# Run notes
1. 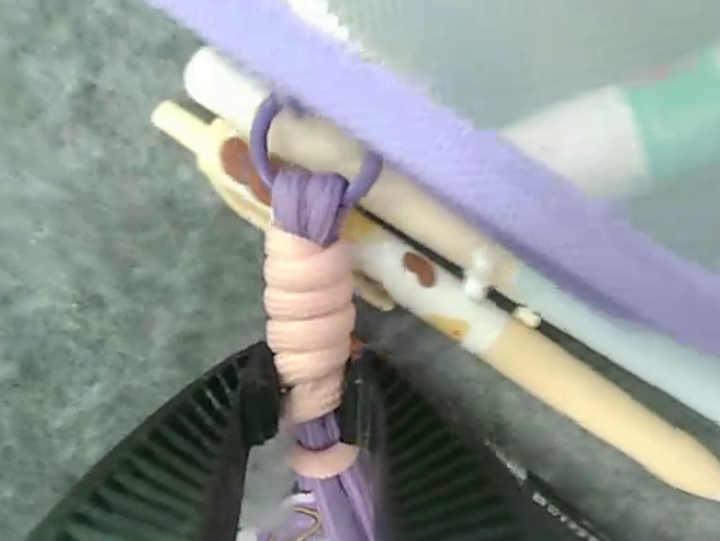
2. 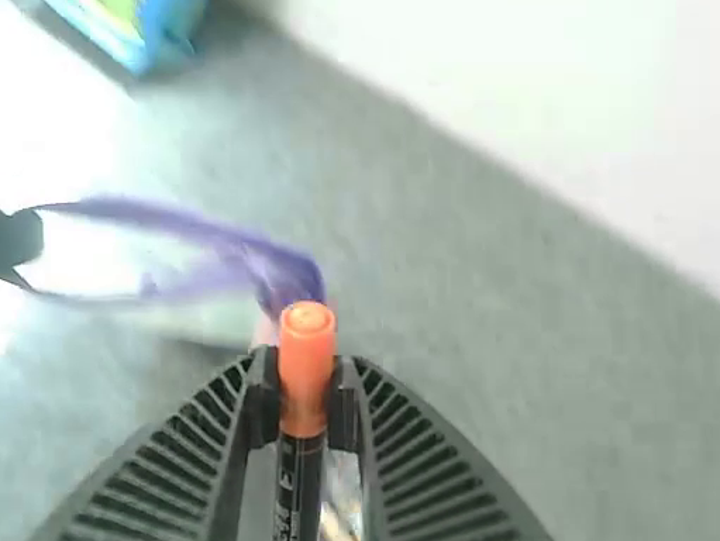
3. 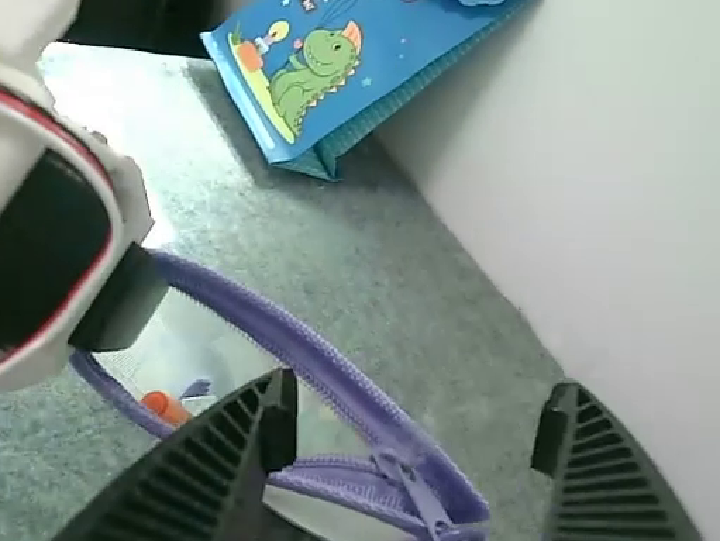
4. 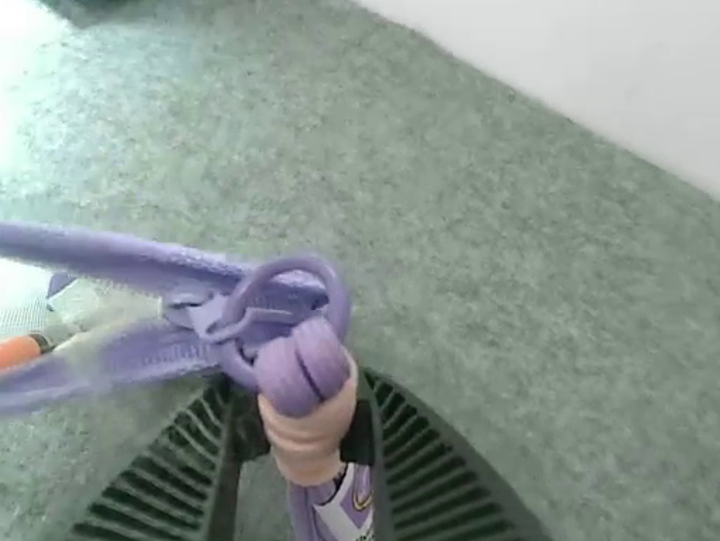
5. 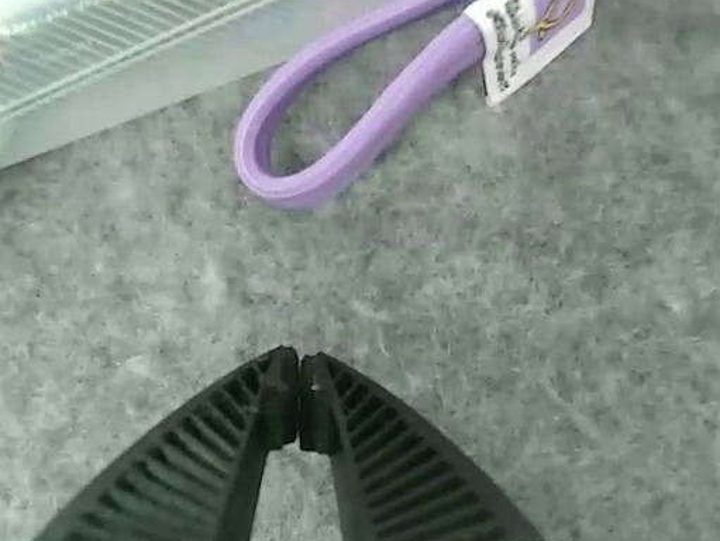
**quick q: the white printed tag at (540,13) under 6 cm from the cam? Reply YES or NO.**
NO

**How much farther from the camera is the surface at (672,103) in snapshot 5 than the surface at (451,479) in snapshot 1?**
4.7 cm

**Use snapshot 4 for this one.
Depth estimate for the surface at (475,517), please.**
~8.8 cm

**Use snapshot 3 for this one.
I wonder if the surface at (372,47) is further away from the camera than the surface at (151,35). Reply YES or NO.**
NO

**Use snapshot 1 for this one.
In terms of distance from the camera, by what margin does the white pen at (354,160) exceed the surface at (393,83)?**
~2.8 cm

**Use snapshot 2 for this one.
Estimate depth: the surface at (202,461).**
~9.6 cm

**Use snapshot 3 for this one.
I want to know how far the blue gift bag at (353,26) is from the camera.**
~56.0 cm

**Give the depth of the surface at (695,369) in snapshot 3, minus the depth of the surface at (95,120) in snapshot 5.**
31.0 cm

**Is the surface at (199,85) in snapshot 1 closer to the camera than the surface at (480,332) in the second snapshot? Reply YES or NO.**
YES

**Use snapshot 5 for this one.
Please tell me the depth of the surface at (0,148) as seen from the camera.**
~14.1 cm

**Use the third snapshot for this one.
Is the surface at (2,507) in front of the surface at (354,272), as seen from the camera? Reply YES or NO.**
YES

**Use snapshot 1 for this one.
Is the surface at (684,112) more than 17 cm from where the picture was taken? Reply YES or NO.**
NO

